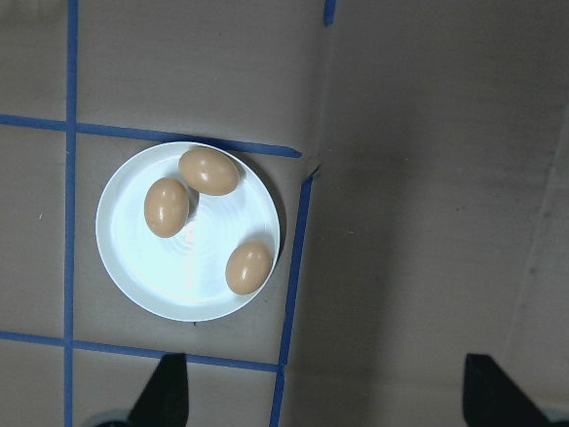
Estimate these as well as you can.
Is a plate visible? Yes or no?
yes
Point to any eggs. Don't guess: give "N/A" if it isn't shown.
(208,170)
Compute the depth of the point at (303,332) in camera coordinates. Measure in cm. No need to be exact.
about 48 cm
